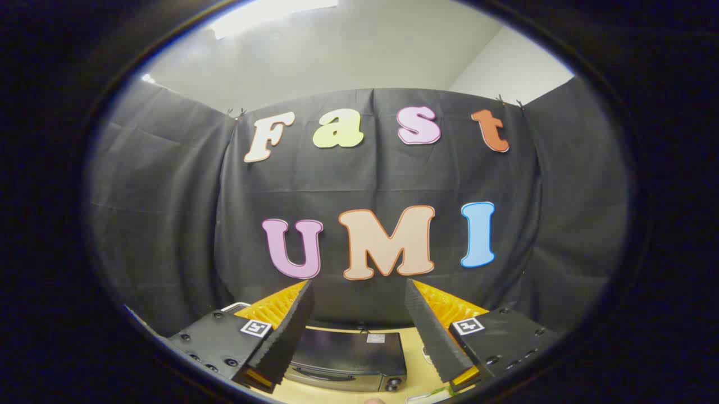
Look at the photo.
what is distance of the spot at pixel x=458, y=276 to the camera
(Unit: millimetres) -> 633 millimetres
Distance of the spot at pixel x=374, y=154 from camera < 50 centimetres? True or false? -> False
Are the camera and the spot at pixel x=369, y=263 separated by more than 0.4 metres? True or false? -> True
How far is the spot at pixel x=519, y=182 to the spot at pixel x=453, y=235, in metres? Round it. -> 0.48 metres
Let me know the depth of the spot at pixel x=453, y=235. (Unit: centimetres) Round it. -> 65 centimetres
